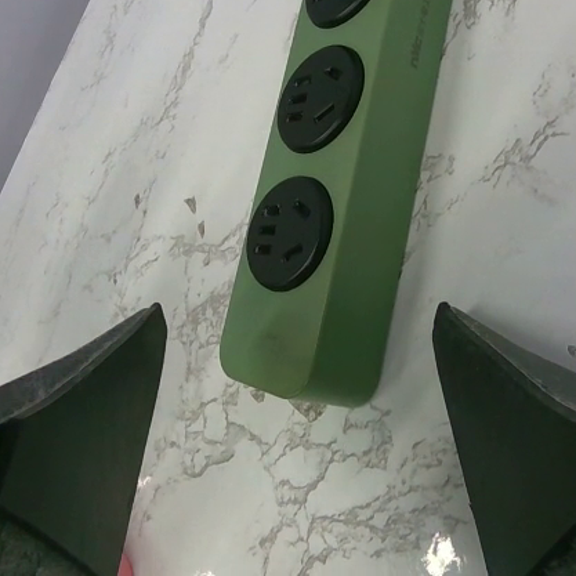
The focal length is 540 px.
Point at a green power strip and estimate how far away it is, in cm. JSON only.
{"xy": [319, 265], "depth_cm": 15.6}
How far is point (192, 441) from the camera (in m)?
0.22
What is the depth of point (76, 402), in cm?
9.2
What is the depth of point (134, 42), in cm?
39.4
